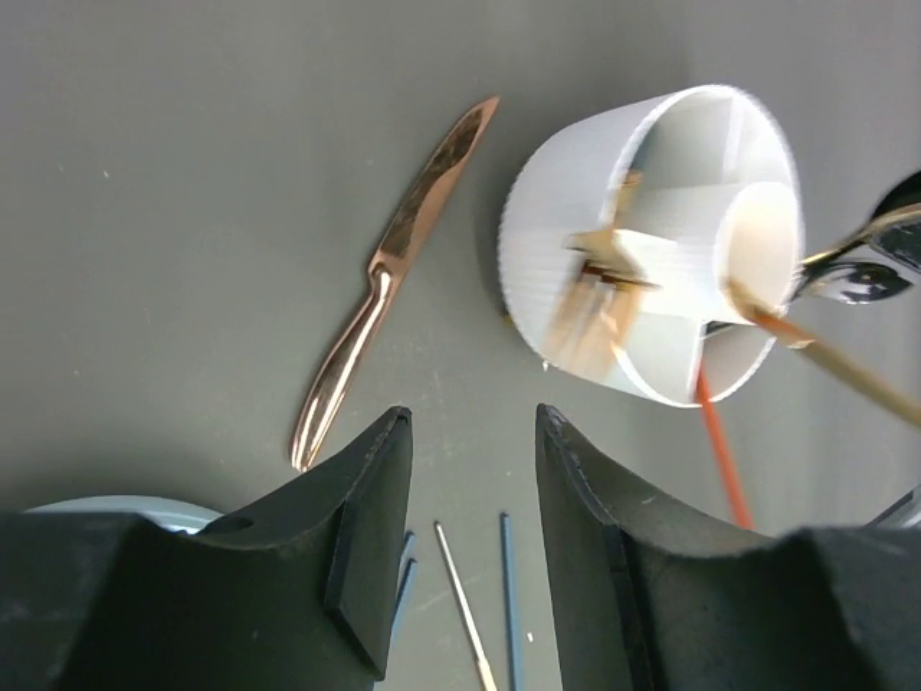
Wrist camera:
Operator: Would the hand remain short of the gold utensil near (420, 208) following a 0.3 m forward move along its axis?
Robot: no
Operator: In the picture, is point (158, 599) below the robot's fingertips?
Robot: yes
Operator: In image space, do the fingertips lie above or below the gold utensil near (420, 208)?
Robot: below
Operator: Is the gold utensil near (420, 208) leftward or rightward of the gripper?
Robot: left
